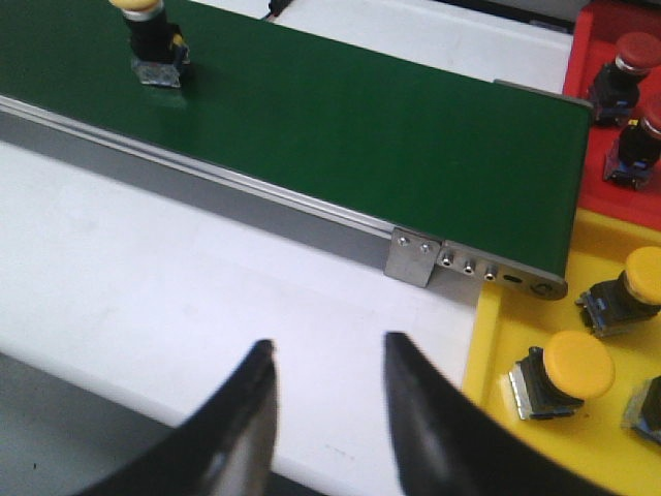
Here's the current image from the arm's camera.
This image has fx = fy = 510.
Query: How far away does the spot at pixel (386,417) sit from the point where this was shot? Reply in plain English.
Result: In this image, the depth of the spot at pixel (386,417) is roughly 0.342 metres.
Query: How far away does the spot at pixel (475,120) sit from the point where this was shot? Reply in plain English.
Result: In this image, the depth of the spot at pixel (475,120) is roughly 0.380 metres.
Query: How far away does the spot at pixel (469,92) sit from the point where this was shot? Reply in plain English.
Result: In this image, the depth of the spot at pixel (469,92) is roughly 0.394 metres.
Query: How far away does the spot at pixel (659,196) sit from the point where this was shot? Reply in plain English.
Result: In this image, the depth of the spot at pixel (659,196) is roughly 0.425 metres.
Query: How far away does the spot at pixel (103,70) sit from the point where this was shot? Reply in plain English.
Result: In this image, the depth of the spot at pixel (103,70) is roughly 0.409 metres.
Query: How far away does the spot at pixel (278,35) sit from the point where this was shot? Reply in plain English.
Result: In this image, the depth of the spot at pixel (278,35) is roughly 0.423 metres.
